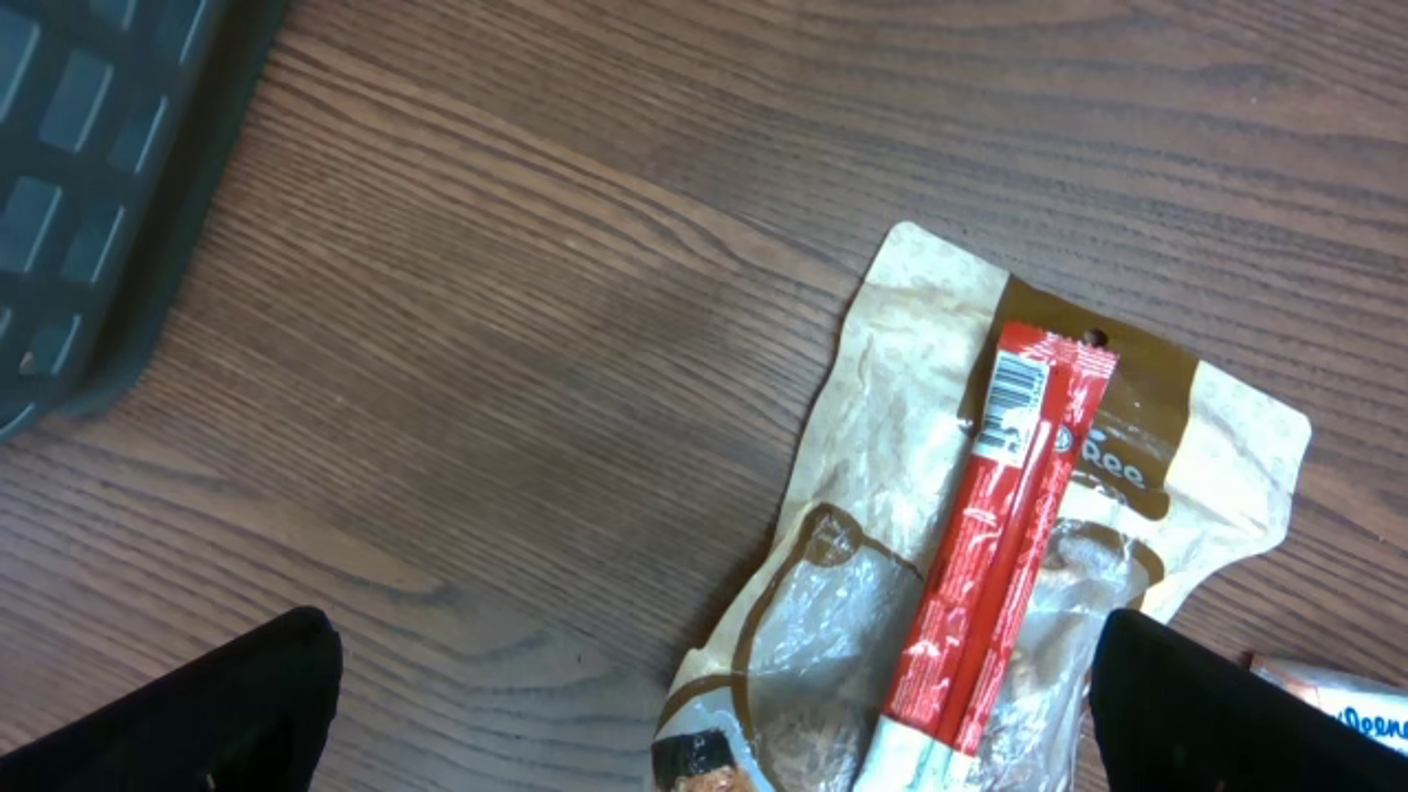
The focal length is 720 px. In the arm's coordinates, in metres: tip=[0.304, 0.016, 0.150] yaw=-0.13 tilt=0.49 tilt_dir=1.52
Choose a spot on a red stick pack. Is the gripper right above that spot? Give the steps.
Red stick pack: at (1052, 372)
Where the gripper would land: (723, 508)
Error right in the picture ≈ 0.100 m
Error up in the picture ≈ 0.046 m
Picture right, in the arm's axes = (cos(yaw), sin(yaw)) = (cos(-0.13), sin(-0.13)) = (0.992, -0.130)
Picture up, in the arm's axes = (-sin(yaw), cos(yaw)) = (0.130, 0.992)
Move = error right * picture right + error up * picture up = 0.100 * (0.992, -0.130) + 0.046 * (0.130, 0.992) = (0.105, 0.033) m
Goal = tip + move = (0.304, 0.016) + (0.105, 0.033) = (0.409, 0.049) m
Length of the move = sqrt(0.105^2 + 0.033^2) = 0.110 m
Lined up (within 0.02 m)? 0.110 >= 0.02, so no
